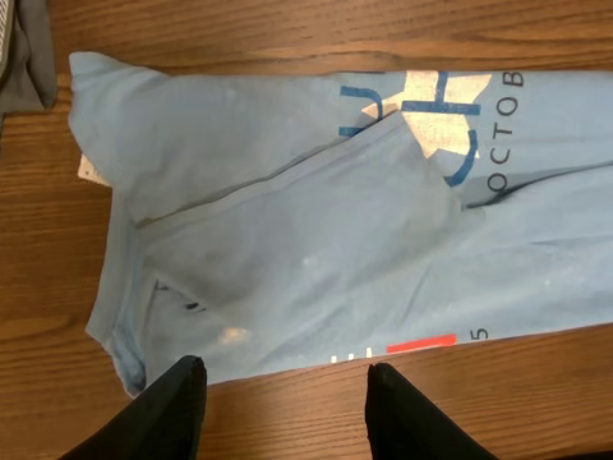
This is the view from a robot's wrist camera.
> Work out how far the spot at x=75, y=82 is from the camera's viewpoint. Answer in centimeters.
That's 25.1 centimeters.
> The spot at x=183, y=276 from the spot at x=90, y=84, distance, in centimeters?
They're about 14.0 centimeters apart.
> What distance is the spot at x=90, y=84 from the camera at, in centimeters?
The camera is 25.2 centimeters from the spot at x=90, y=84.
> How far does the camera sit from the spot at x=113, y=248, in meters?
It's about 0.284 meters away.
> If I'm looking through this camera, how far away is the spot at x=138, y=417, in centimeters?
That's 6.4 centimeters.
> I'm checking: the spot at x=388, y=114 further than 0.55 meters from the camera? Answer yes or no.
no
